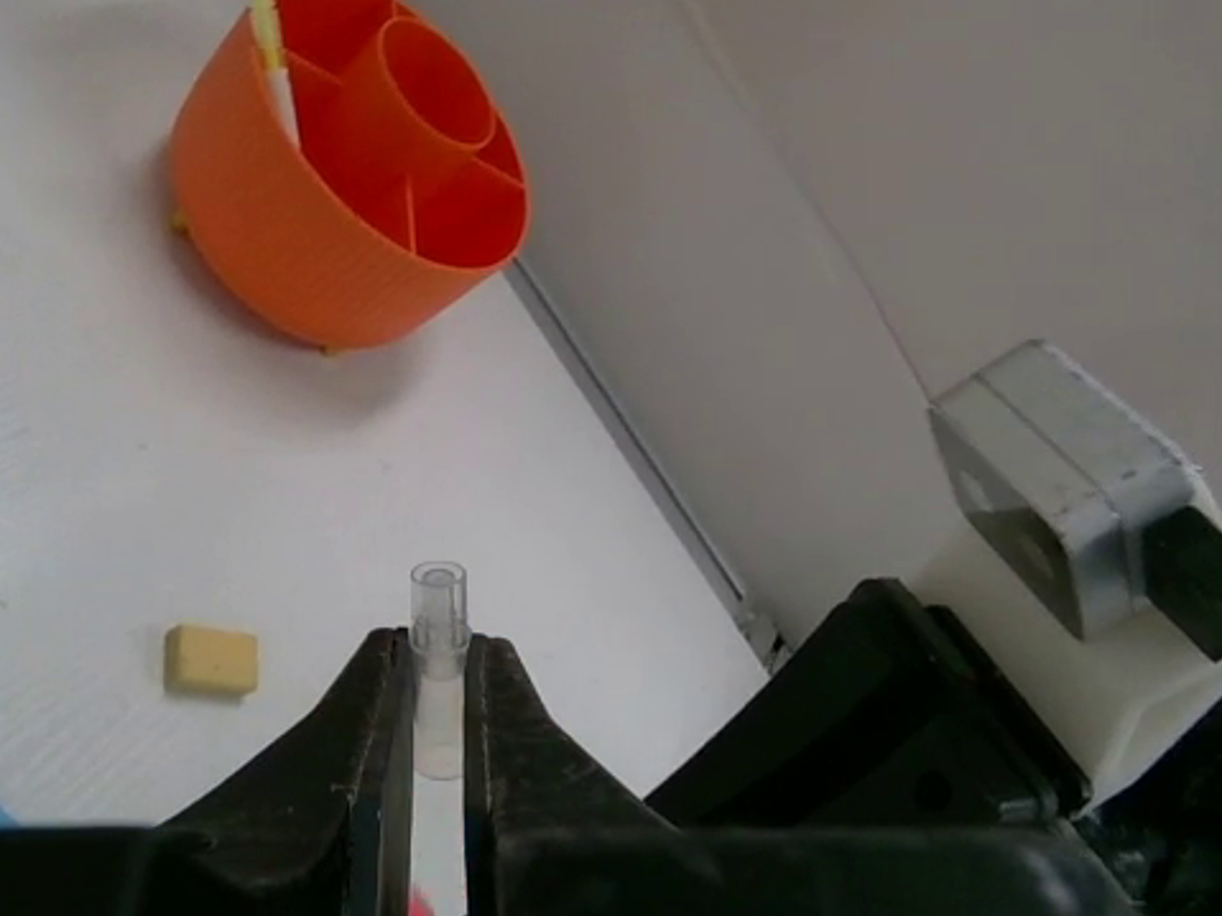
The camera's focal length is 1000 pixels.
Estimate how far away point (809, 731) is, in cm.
20.5
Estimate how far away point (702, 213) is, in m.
0.62
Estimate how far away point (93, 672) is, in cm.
34.8
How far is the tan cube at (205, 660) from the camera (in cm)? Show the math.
Actual size ≈ 3.4 cm
Endpoints: (164, 660), (256, 660)
Size in the image = 256 - 164 = 92 px
Depth = focal length × actual size / size in the image = 1000 × 3.4 / 92 = 37.0 cm
